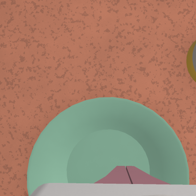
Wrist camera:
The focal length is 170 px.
distance camera the plate at (x=106, y=145)
Answer in inches.
8 in
From the surface at (x=125, y=37), how far is the plate at (x=106, y=145)? Answer in inches.
5 in
how far is it the surface at (x=111, y=58) to the surface at (x=123, y=100)
Answer in inches.
2 in
